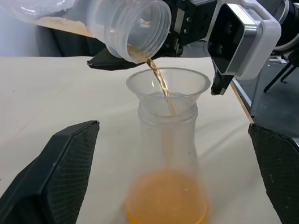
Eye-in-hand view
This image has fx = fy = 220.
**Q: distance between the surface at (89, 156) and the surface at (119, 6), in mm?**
I'd say 94 millimeters.

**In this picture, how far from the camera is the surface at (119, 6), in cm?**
Estimated at 13.4 centimeters.

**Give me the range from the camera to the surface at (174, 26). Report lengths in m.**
0.155 meters or so.

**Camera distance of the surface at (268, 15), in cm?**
Looks like 13.4 centimeters.

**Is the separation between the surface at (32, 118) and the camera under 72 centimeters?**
yep

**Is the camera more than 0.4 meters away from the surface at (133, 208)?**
nope

